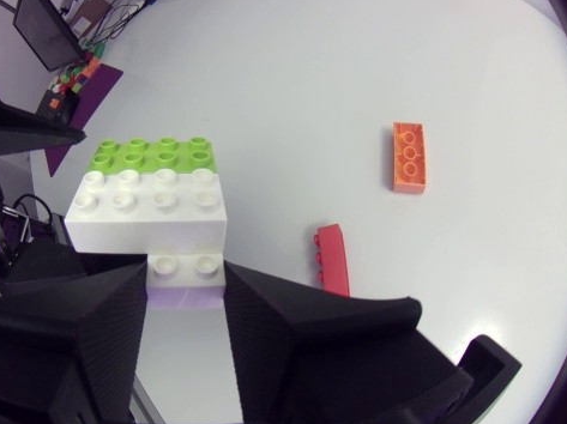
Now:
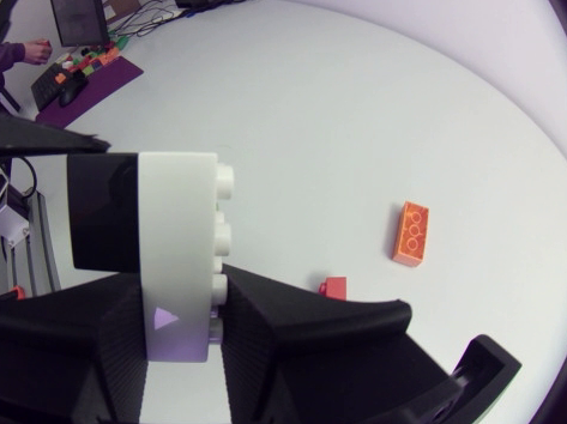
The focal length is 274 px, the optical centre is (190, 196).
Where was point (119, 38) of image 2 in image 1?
[95, 47]
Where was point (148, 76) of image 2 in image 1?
[130, 73]
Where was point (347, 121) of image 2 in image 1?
[316, 55]
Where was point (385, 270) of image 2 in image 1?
[385, 203]
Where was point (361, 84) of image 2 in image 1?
[323, 12]
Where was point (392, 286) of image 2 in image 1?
[395, 223]
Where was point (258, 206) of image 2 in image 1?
[244, 169]
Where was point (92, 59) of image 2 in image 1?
[77, 75]
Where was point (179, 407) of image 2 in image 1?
[209, 381]
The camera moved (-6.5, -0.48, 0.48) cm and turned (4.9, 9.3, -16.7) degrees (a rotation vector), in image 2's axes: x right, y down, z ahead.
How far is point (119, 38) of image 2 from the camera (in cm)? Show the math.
Same point in image 1: (95, 47)
Lens distortion: too large to triangulate
Depth ≈ 85.6 cm
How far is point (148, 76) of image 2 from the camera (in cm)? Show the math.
Same point in image 1: (130, 73)
Lens distortion: too large to triangulate
Depth ≈ 61.9 cm
